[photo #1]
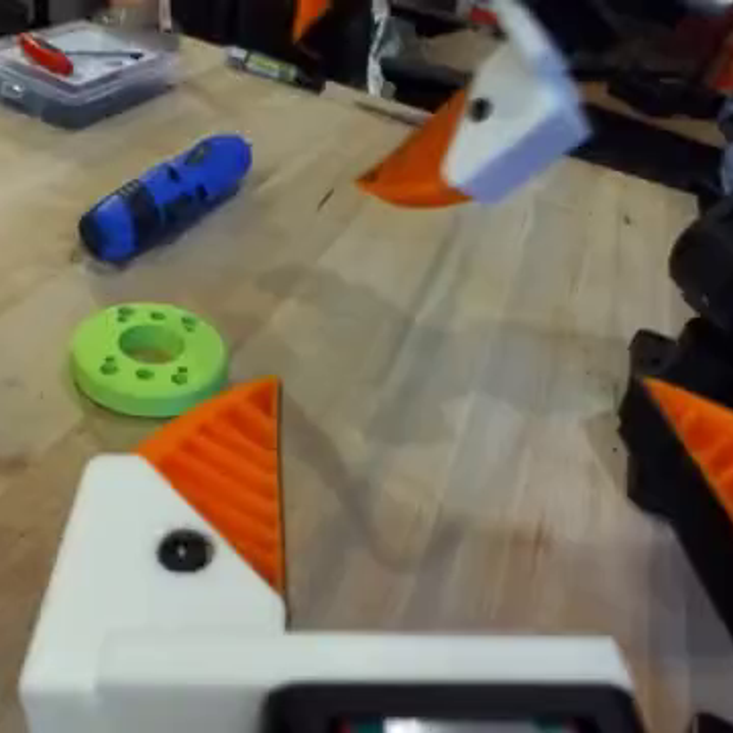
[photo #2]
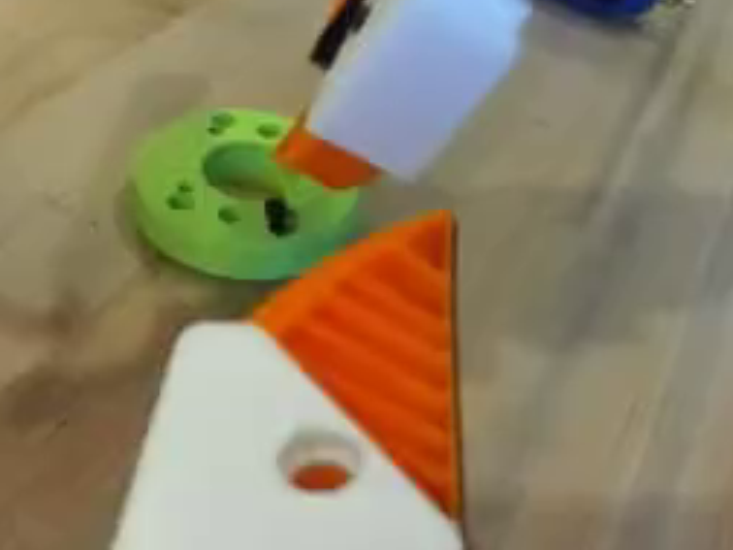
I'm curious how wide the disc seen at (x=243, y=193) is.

0.087m.

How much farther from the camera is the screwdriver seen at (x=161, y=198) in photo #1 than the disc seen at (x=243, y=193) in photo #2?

0.113m.

